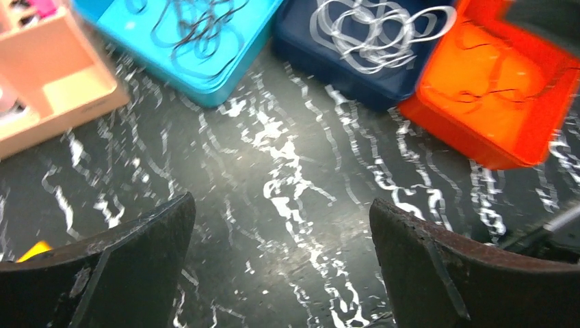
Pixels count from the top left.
the dark blue tray at (381, 89) side-to-side offset = Right: 116 mm
distance, fingertips to the orange tray at (490, 102) = 417 mm
the dark blue tray at (381, 89) depth estimate = 346 mm
